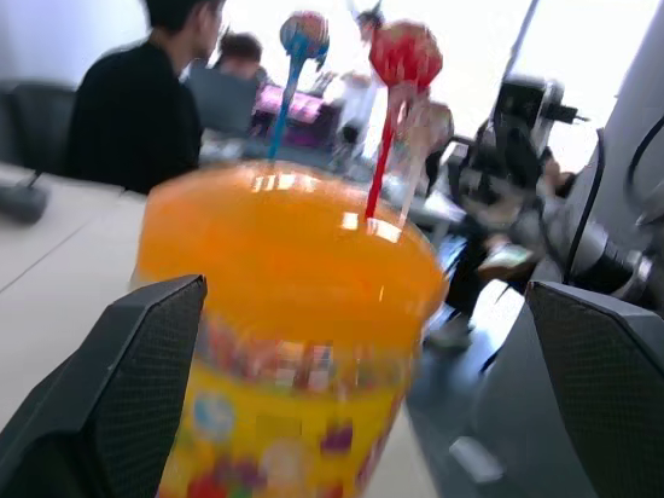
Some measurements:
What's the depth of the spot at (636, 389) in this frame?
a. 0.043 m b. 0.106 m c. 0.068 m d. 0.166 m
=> c.
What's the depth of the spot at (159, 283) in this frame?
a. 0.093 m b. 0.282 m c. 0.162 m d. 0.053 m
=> a.
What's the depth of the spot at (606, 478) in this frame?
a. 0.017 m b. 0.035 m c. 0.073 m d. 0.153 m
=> c.
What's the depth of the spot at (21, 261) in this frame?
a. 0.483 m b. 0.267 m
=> a.
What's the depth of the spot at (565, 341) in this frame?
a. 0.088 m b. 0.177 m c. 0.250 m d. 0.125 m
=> a.
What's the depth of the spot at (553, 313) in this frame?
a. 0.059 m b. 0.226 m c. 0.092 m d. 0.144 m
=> c.
